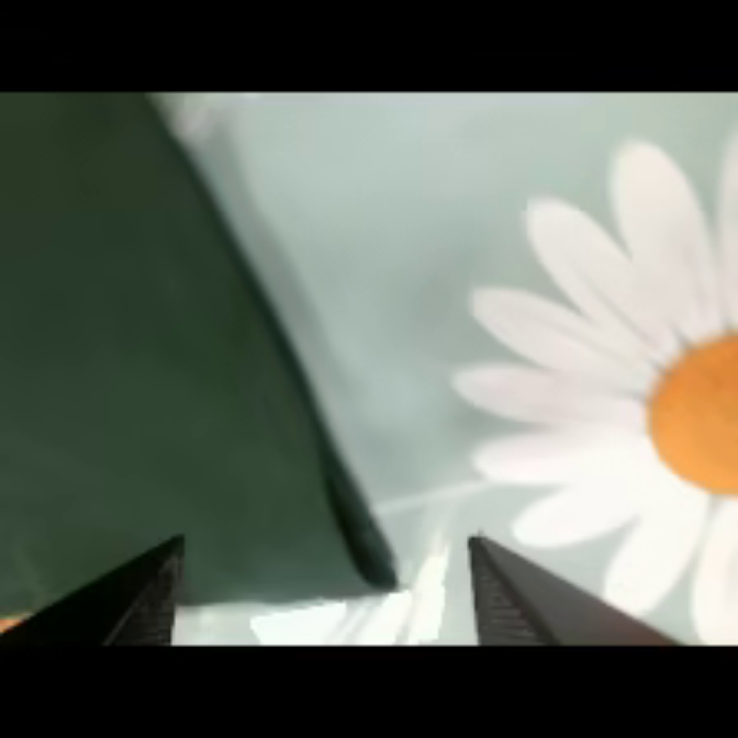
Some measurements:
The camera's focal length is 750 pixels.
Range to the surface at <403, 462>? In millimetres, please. 210 millimetres.
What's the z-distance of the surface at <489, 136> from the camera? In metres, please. 0.162 metres.
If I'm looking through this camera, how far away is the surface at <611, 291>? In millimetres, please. 161 millimetres.
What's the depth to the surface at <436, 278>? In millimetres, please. 181 millimetres.
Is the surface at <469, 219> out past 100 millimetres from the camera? Yes.
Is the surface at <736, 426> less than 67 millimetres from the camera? No.
